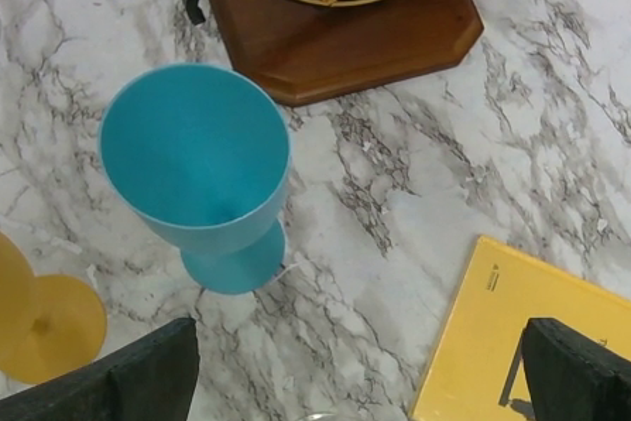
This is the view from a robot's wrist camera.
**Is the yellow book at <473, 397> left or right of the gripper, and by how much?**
right 7.0 cm

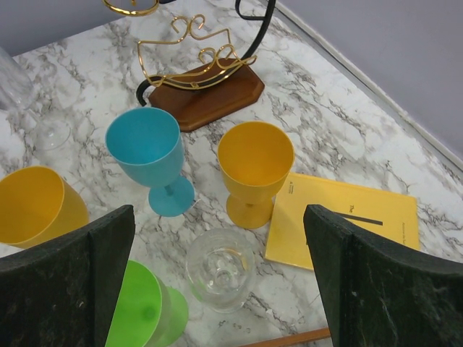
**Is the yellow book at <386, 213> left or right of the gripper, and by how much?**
right 24.4 cm

